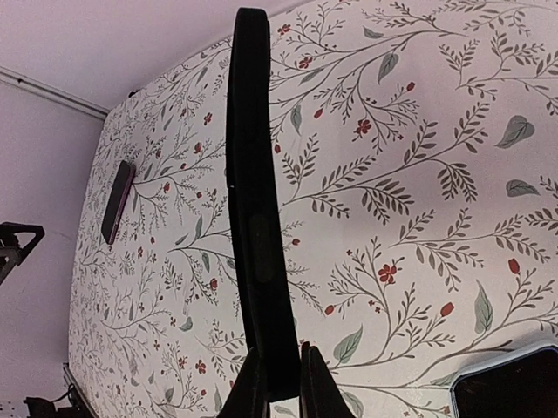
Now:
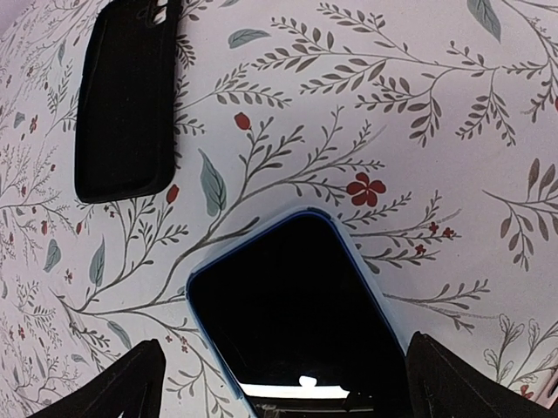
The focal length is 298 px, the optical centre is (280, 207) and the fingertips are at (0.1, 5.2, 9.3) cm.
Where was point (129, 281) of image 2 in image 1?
[383, 366]
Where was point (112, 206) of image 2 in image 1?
[380, 303]
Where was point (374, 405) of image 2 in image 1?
out of view
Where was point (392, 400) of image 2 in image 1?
out of view
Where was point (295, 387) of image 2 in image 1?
out of view
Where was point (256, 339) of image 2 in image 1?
out of view
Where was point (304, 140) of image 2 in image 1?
[553, 291]
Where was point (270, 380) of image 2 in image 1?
out of view
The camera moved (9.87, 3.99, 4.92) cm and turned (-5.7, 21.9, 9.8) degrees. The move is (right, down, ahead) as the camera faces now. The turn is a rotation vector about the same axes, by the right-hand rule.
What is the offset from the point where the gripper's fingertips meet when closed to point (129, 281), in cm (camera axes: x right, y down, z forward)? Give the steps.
Same point in image 1: (383, 366)
Lens distortion: too large to triangulate
Depth by eye ≈ 14.9 cm
Right of the camera ≈ -8.5 cm
Down from the camera ≈ 4.2 cm
From the fingertips = (right, down, depth) - fingertips = (-8.5, 4.2, 14.9) - (0.1, 5.2, 9.3) = (-8.6, -1.0, 5.6) cm
Is that point where the fingertips would close? no
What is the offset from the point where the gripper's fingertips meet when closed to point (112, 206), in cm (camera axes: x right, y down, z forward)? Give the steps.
Same point in image 1: (380, 303)
Lens distortion: too large to triangulate
Depth by eye ≈ 15.6 cm
Right of the camera ≈ -9.8 cm
Down from the camera ≈ 0.0 cm
From the fingertips = (right, down, depth) - fingertips = (-9.8, 0.0, 15.6) - (0.1, 5.2, 9.3) = (-9.9, -5.2, 6.3) cm
Is that point where the fingertips would close? no
